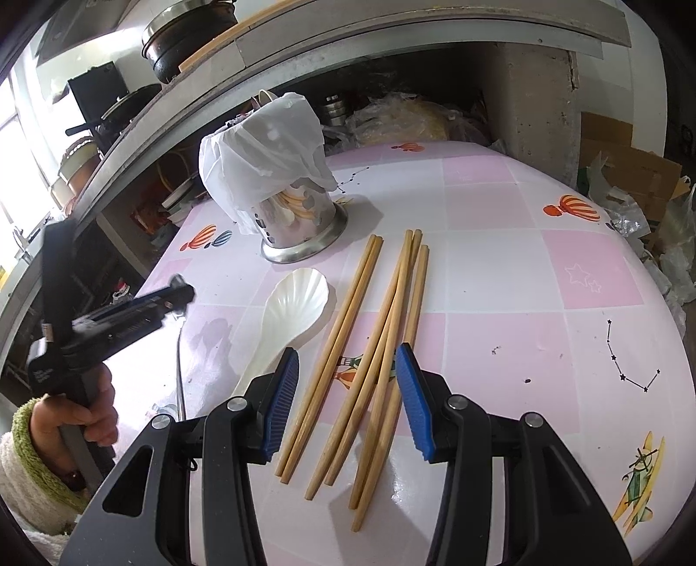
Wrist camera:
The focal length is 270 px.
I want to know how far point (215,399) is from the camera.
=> 20.5 centimetres.
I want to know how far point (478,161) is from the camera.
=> 32.8 centimetres.
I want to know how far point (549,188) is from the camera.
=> 24.7 centimetres.
